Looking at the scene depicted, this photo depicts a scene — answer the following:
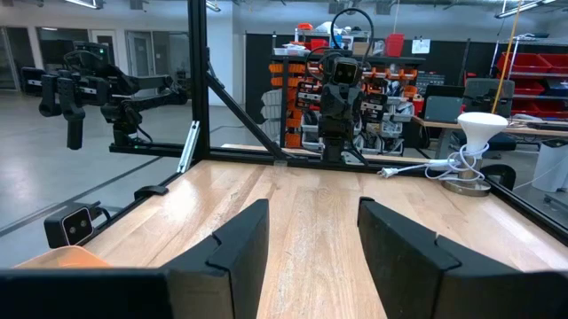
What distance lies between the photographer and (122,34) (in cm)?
466.8

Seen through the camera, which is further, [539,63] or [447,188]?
[539,63]

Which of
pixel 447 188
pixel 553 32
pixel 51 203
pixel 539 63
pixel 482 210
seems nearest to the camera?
pixel 482 210

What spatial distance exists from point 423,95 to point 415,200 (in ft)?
6.600

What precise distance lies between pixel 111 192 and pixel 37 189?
640 millimetres

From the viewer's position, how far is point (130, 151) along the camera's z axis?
81.9 cm

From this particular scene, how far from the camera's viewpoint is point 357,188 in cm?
64.9

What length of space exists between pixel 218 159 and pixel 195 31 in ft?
1.084

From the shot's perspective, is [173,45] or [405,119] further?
[173,45]

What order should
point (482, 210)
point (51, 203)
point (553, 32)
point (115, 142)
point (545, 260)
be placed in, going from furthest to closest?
point (553, 32)
point (51, 203)
point (115, 142)
point (482, 210)
point (545, 260)

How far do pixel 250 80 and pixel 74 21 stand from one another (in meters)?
3.295

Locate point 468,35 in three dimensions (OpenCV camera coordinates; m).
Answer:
(2.738, -1.891, 4.238)

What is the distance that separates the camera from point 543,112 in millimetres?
3103

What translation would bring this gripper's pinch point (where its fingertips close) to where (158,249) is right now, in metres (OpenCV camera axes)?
(-0.188, 0.104, 0.290)

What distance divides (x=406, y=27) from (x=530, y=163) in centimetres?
256.3

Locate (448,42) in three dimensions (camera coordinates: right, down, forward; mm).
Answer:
(2362, -1723, 4096)

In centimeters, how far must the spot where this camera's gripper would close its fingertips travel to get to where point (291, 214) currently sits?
41.5

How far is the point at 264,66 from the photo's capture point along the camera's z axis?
356.4 cm

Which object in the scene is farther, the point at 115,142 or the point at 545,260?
the point at 115,142

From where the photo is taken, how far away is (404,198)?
60.1 cm

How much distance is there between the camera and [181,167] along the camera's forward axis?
0.702 metres

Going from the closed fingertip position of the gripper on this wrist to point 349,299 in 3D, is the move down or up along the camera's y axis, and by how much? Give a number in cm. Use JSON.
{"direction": "down", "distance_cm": 13.9}

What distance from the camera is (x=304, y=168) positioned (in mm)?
760

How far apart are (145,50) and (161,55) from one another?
277 mm

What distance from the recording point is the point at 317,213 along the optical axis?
52.5cm

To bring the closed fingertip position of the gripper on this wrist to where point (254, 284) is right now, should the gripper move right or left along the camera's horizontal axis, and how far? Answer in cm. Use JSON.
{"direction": "left", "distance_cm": 1.9}

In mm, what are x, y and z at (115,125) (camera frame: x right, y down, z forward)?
(-472, -103, 794)
